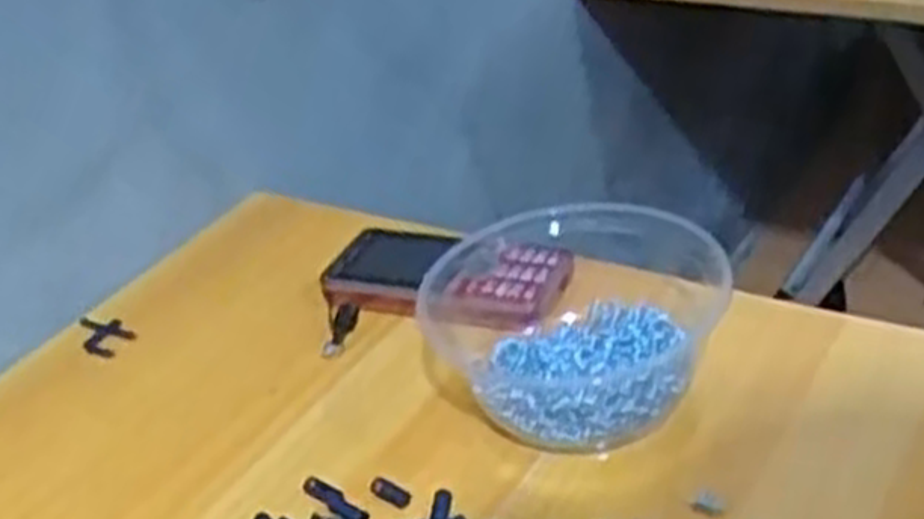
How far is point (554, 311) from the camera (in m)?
0.511
